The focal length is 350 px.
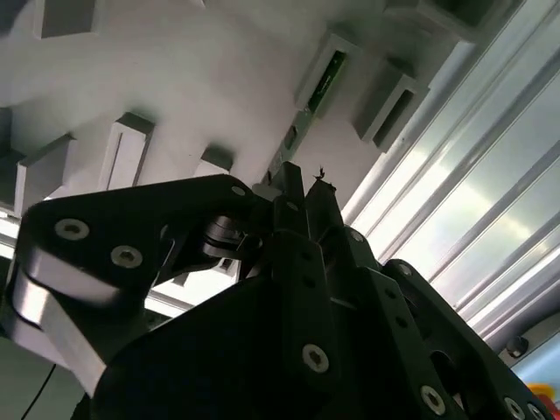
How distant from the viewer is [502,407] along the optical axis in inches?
2.96

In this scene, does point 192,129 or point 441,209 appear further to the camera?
point 441,209

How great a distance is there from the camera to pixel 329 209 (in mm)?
131

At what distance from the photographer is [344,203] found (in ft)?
0.70

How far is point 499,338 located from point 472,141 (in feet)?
0.59

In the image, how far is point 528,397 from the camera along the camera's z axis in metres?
0.08

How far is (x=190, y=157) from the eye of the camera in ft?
0.65

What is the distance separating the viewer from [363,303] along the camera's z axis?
0.09 metres

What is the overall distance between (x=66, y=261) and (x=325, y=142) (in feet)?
0.50

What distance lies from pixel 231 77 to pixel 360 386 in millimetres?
152

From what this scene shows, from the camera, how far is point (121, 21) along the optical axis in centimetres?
16.2

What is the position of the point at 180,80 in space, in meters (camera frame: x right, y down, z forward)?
(-0.050, -0.065, 0.176)

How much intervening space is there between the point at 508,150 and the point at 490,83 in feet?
0.14

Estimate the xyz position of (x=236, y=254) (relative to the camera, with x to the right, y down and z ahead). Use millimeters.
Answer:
(-13, 14, 109)

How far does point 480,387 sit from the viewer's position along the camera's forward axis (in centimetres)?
8.2

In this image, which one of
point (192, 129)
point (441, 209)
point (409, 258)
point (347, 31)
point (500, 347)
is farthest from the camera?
point (500, 347)

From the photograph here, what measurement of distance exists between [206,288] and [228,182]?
169 mm

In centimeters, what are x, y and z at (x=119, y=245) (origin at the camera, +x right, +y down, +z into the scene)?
(-3.3, 0.8, 7.2)

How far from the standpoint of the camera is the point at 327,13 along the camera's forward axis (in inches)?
6.29

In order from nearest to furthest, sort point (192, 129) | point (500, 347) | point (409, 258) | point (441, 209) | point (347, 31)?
point (347, 31) → point (192, 129) → point (441, 209) → point (409, 258) → point (500, 347)

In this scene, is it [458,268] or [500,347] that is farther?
[500,347]

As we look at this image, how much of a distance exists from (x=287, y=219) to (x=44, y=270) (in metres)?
0.07
